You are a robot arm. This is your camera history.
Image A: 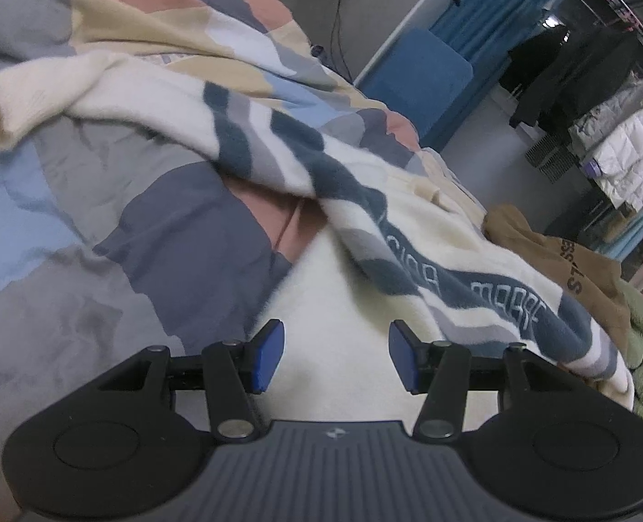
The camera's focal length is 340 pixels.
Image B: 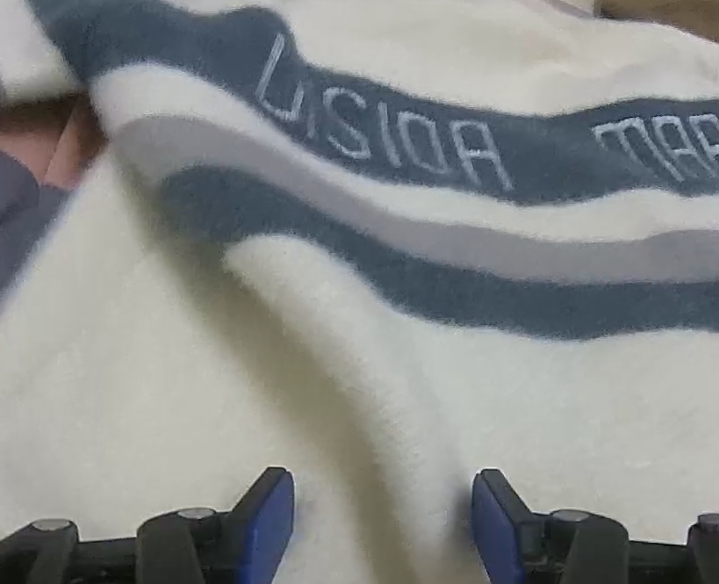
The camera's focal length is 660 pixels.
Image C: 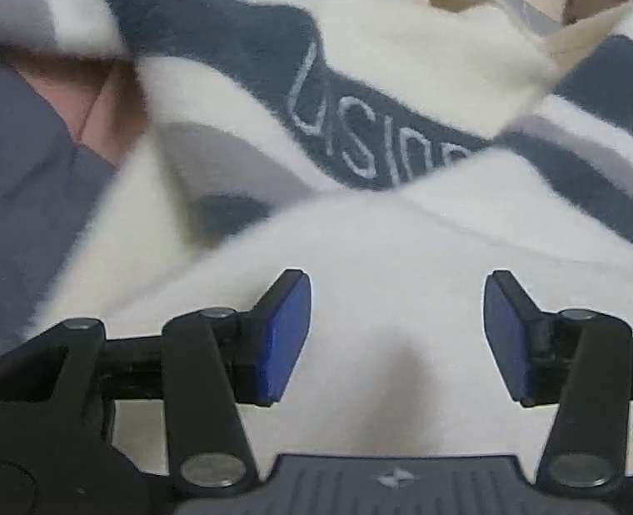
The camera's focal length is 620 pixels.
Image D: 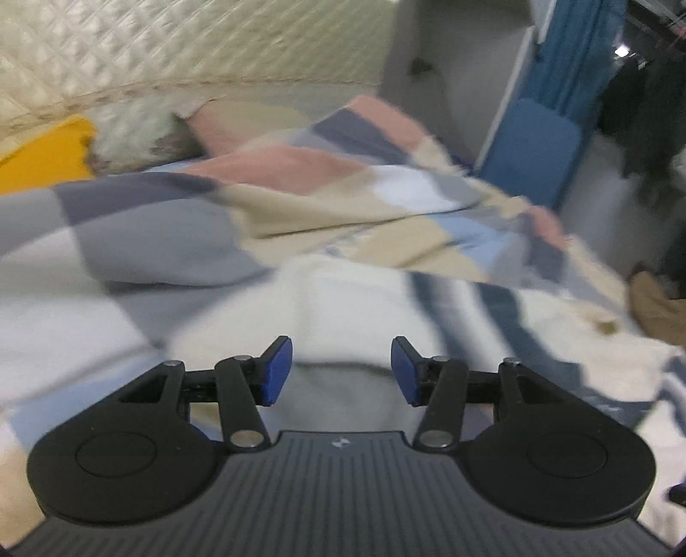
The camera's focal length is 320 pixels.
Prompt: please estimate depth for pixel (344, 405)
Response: 25.5 centimetres

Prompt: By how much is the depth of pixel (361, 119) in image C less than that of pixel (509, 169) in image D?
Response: 103.9 centimetres

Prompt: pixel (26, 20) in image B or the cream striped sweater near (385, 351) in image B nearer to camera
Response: the cream striped sweater near (385, 351) in image B

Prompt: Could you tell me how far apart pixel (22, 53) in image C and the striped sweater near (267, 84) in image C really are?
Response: 12.7 centimetres

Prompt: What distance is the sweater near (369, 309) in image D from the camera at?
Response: 33.1 centimetres

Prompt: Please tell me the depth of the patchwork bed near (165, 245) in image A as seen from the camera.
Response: 21.0 centimetres

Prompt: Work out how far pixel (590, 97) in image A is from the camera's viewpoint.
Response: 102.8 centimetres

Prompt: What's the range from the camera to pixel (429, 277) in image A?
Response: 42.9 centimetres

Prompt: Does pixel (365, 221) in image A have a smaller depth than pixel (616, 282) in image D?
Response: yep

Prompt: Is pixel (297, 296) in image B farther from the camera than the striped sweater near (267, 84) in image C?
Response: nope

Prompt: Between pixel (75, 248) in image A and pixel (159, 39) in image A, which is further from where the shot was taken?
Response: pixel (159, 39) in image A

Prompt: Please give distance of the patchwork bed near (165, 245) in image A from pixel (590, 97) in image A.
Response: 168.2 centimetres

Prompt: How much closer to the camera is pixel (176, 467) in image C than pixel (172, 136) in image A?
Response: 20.9 centimetres

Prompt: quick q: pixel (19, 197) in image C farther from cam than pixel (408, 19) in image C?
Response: nope

